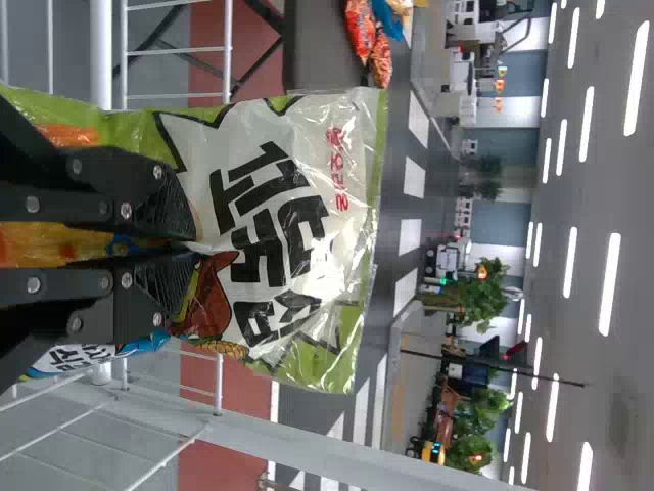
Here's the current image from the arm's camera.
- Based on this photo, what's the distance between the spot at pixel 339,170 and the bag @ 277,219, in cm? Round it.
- roughly 4 centimetres
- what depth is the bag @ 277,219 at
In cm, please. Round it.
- roughly 19 centimetres
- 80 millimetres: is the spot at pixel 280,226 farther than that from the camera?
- yes
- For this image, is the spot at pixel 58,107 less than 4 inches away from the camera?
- no
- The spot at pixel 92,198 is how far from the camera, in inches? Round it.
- roughly 5 inches
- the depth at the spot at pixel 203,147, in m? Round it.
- roughly 0.19 metres
